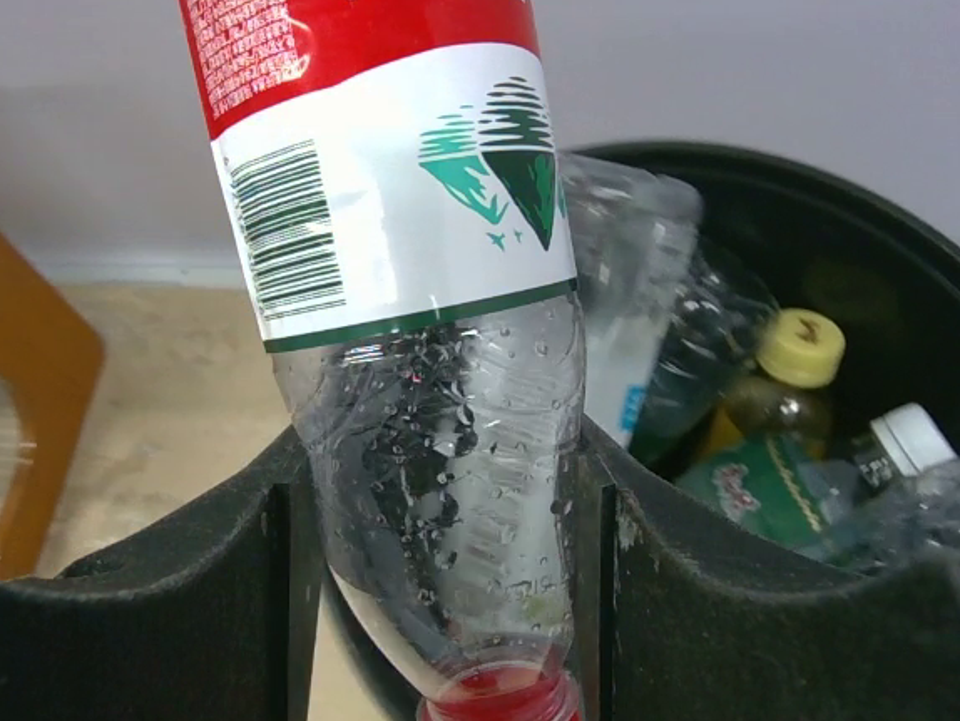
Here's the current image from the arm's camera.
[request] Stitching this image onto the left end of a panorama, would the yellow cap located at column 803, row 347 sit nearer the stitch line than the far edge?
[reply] Yes
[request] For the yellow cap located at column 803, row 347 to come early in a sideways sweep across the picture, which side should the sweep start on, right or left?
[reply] Right
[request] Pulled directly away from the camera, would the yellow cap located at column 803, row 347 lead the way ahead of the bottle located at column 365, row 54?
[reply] Yes
